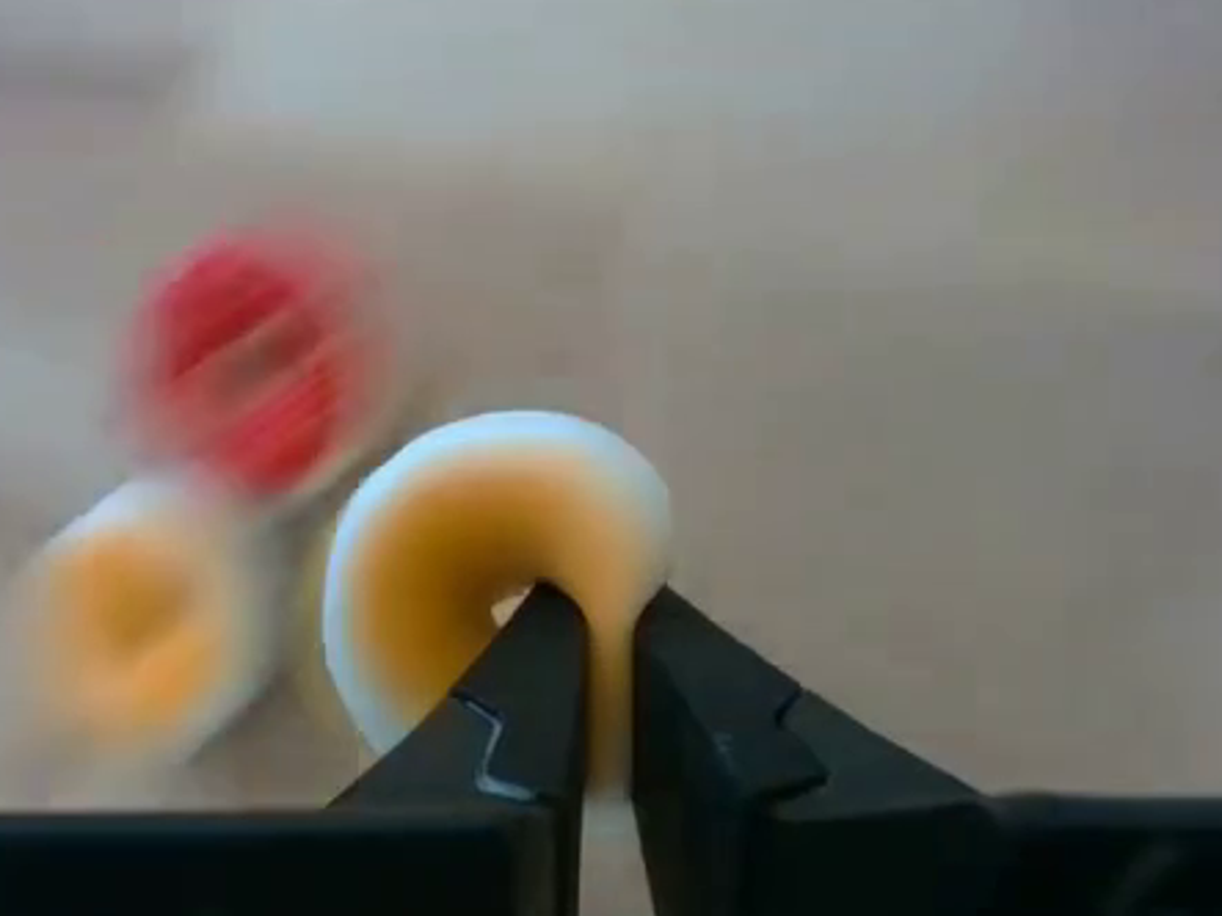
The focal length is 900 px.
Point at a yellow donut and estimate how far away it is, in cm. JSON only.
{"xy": [484, 544], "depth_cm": 10.1}
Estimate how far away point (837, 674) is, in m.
0.15
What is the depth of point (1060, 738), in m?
0.14
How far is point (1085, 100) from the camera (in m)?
0.13
